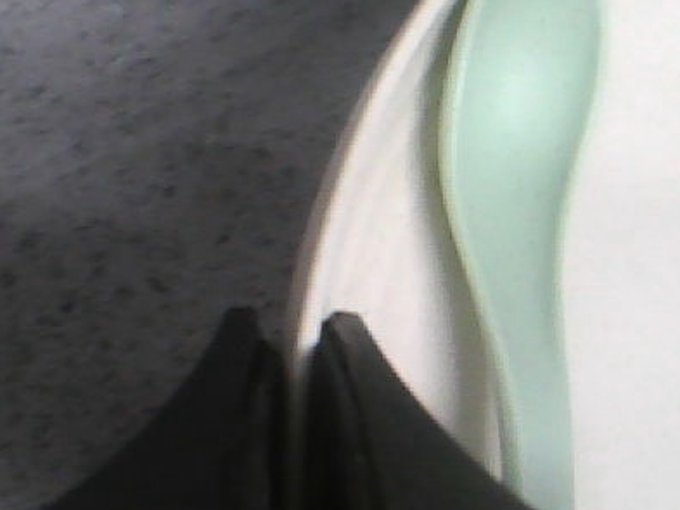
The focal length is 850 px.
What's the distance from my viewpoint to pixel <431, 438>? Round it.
About 0.09 m.
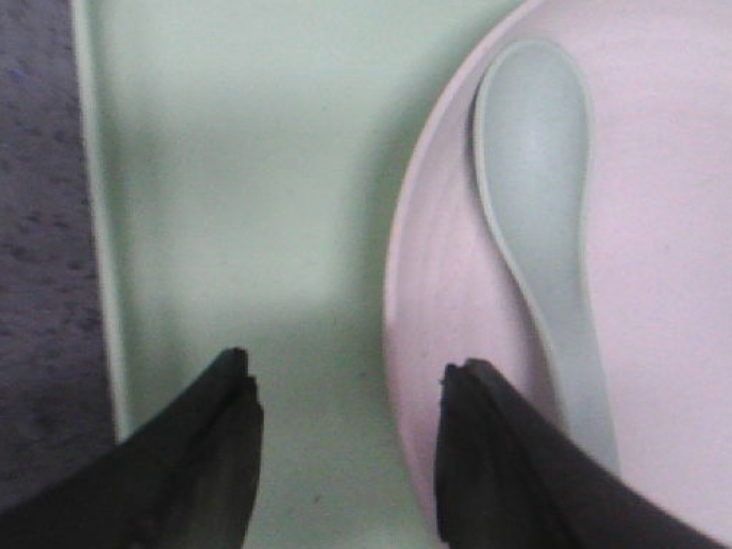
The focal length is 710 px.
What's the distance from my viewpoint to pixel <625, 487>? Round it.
About 0.08 m.
